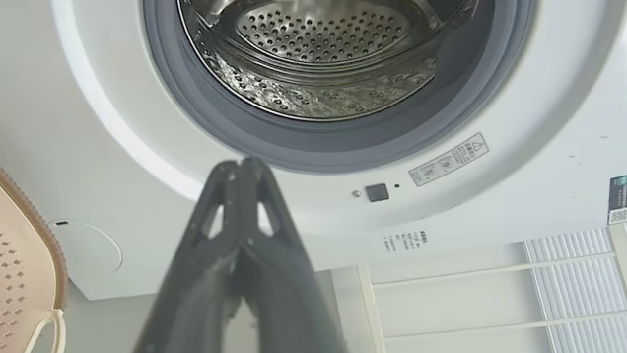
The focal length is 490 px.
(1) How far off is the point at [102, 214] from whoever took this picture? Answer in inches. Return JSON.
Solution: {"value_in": 22.8}
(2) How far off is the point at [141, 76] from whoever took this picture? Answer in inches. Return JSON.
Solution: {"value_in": 18.7}
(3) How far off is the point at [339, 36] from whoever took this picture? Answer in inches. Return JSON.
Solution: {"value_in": 33.3}
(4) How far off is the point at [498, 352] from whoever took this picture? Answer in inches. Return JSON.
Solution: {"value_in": 77.0}
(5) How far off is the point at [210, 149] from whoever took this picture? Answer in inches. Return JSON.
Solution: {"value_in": 20.9}
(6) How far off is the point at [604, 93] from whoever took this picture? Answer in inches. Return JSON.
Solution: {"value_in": 18.4}
